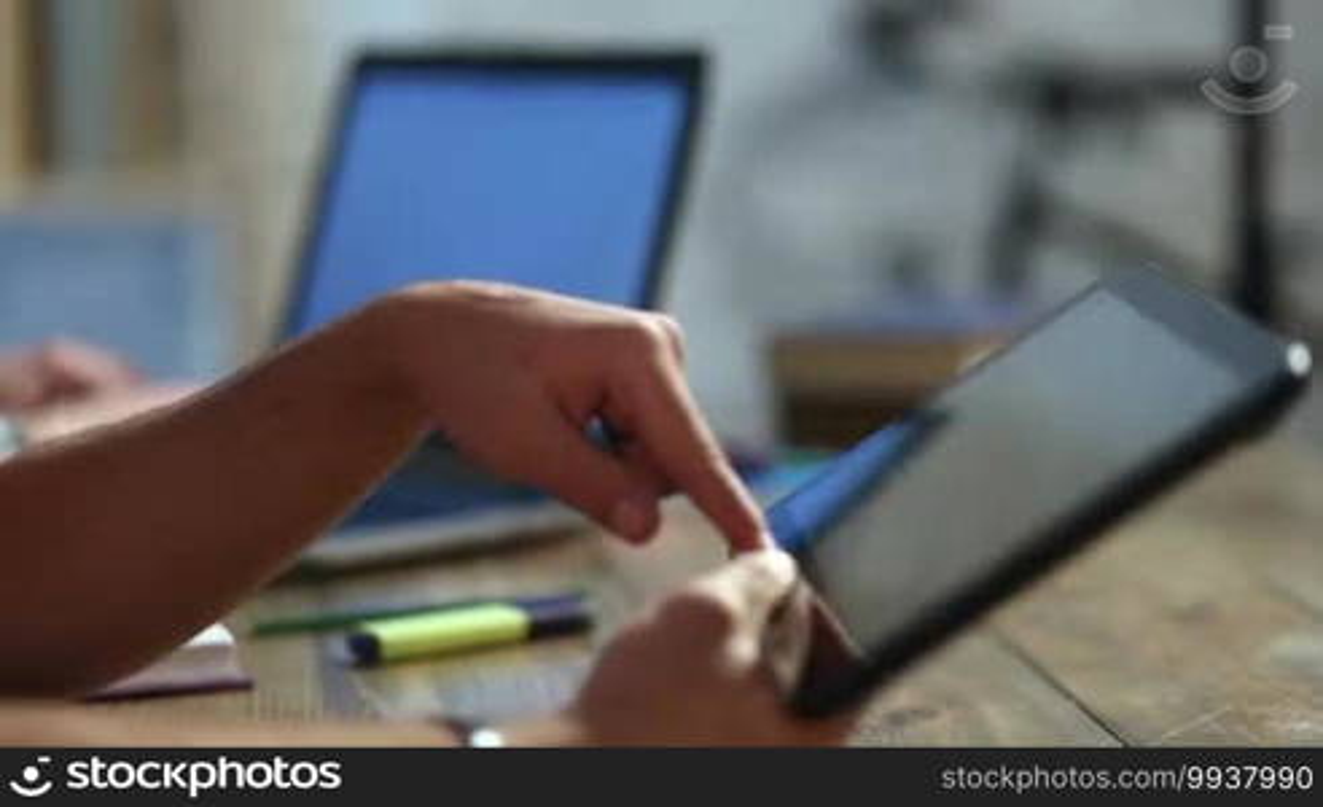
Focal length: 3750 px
**Ranking the yellow highlighter at (466, 628) and the laptop at (488, 219) by distance from the camera, which comes out farther?**
That would be the laptop.

**What's the length of the vector from the notebook at (186, 668) to the spot at (350, 364) in metres? No need to be exact.**
Just about 0.2 meters.

**Can you measure the pen at (383, 614) to the laptop at (488, 219) in metres? No need to be exact.**
Straight line: 0.4 meters.

**How much farther from the viewer is the notebook at (186, 668) than the tablet at (1023, 469) in metres? No need to be exact.**
The gap is 0.4 meters.

**Camera distance of the pen at (383, 614) in metres? No need to be exact.**
Looks like 1.7 meters.

**How far back from the lens is the spot at (350, 364) in metres? No need to be exact.**
Maybe 1.4 meters.

